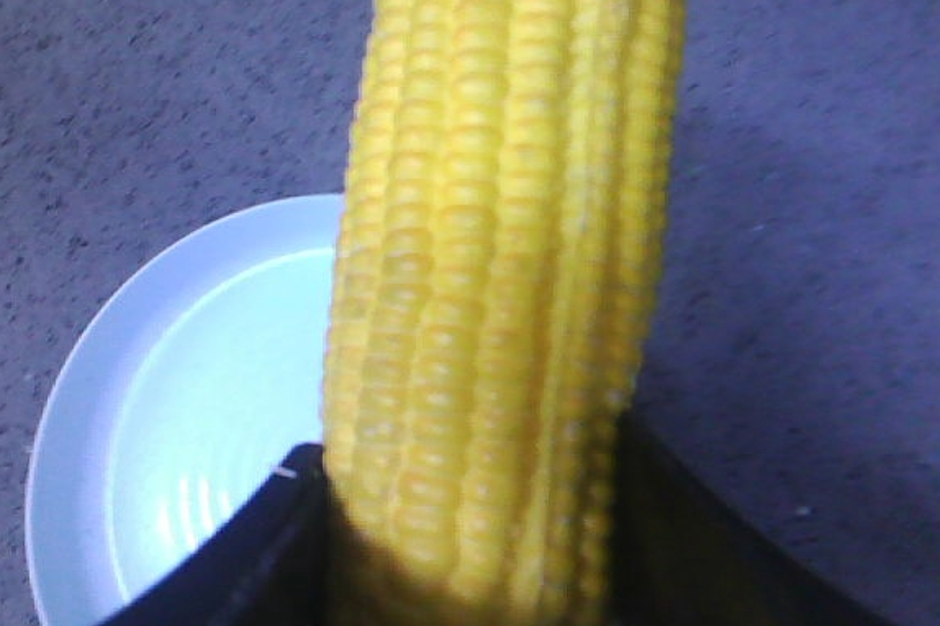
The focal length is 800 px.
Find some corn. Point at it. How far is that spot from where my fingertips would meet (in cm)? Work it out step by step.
Where the fingertips would meet: at (480, 499), depth ≈ 11.7 cm
Corn: at (506, 264), depth ≈ 9.3 cm
Forward = object depth − fingertip depth = 9.3 − 11.7 = -2.4 cm
Right of the fingertips ≈ 0.2 cm
Down from the fingertips ≈ -3.3 cm
Total distance = √(forward² + right² + down²) = √((-2.4)² + 0.2² + (-3.3)²) = 4.1 cm
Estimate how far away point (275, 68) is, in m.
0.316
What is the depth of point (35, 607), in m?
0.263
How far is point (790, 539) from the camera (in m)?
0.240
